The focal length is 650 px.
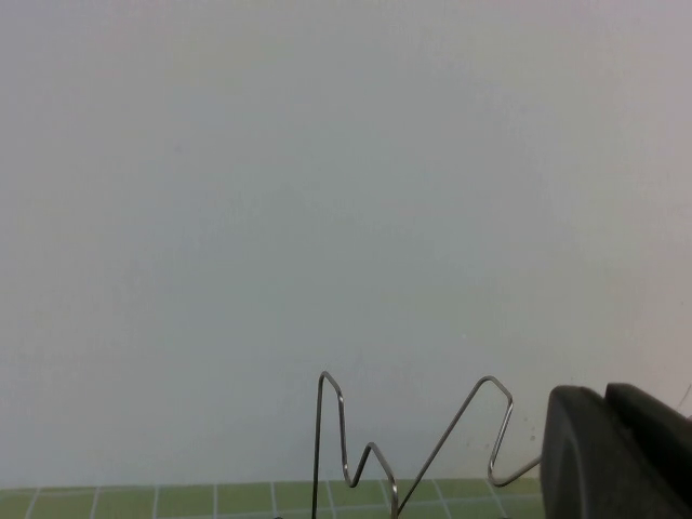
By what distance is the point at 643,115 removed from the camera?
547mm

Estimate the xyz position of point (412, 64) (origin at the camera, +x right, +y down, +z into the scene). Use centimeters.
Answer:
(5.5, -15.8, 50.5)

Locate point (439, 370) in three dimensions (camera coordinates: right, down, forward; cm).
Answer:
(9.2, 9.6, 61.4)

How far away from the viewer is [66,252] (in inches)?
20.31

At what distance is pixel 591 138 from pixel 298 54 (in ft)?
0.828

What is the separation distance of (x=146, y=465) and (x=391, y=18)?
44.2cm

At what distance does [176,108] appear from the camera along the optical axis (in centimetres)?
48.8

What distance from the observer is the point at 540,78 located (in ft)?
1.723

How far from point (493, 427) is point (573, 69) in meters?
0.340

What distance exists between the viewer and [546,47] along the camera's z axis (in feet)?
1.700

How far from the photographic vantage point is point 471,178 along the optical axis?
0.544 meters

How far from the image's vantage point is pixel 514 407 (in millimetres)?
638

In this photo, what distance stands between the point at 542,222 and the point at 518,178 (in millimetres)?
47

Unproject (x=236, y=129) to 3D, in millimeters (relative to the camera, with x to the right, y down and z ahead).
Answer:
(-80, -107, 500)

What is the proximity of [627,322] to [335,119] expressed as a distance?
338mm

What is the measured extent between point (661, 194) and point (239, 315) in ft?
1.251

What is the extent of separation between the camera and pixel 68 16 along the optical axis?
452mm

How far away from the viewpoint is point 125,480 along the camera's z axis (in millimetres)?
606
